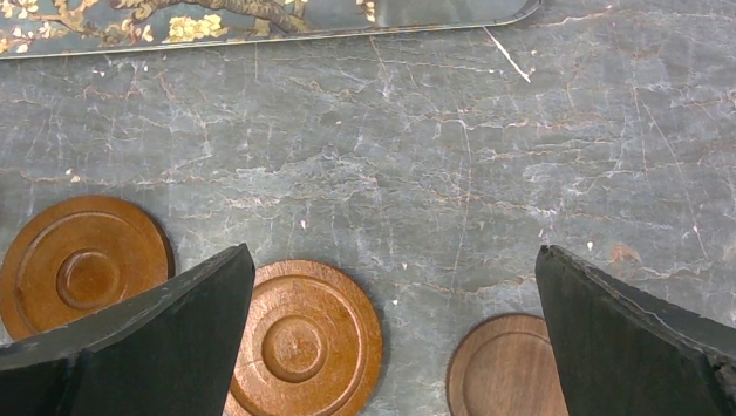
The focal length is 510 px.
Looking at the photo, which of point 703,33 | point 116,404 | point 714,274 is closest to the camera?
point 116,404

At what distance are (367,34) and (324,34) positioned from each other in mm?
31

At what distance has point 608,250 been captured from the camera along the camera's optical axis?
32.5 centimetres

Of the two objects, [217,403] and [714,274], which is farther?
[714,274]

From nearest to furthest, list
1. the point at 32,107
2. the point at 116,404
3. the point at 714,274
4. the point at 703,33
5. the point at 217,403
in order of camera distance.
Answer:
the point at 116,404, the point at 217,403, the point at 714,274, the point at 703,33, the point at 32,107

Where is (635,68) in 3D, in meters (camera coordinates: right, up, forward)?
(0.192, 0.100, 0.348)

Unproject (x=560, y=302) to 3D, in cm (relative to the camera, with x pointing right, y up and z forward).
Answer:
(4.9, -2.4, 12.7)

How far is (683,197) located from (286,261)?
0.878 feet

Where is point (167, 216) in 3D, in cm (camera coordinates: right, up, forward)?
(-13.4, -0.5, 34.9)

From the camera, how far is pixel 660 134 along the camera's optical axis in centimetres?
33.7

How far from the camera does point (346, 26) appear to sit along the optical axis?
14.33 inches

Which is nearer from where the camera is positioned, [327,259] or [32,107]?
[327,259]

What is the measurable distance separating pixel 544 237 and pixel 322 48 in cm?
20.4

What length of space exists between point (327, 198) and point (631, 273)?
0.676ft

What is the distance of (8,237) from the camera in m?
0.35

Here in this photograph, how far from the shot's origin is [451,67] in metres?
0.36

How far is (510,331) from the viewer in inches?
12.29

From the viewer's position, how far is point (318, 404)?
31.0cm

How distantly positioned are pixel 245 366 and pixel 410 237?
0.13m

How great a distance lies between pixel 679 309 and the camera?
0.09 m

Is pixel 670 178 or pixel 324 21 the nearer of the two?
pixel 670 178

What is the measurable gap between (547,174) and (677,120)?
102 mm

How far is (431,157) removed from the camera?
13.57 inches
